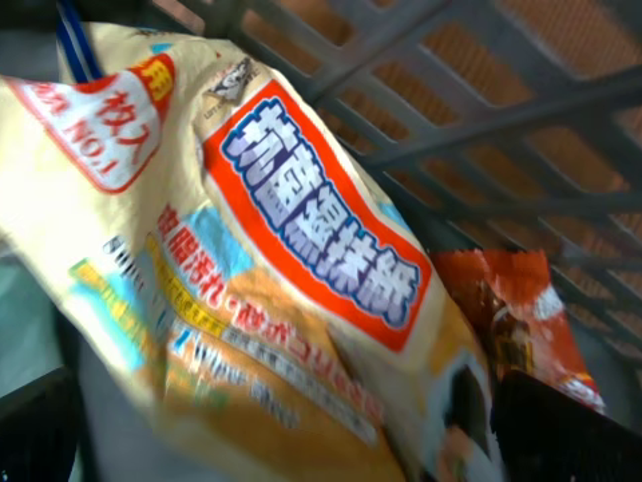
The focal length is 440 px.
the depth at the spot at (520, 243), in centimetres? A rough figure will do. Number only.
18

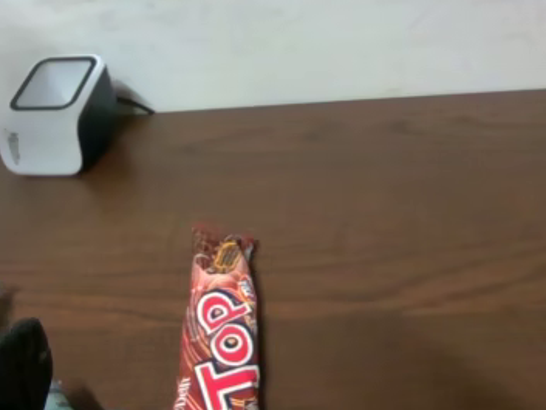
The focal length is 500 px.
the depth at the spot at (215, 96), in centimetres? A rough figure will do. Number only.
61

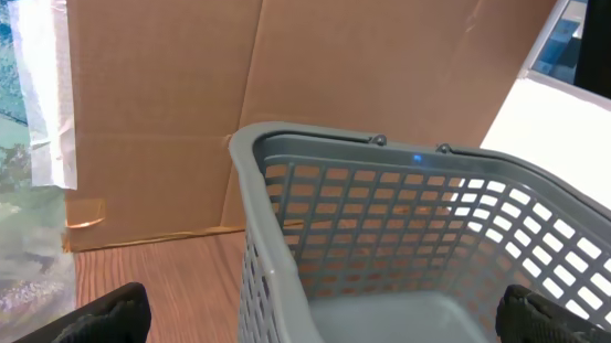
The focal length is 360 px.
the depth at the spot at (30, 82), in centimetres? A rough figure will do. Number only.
41

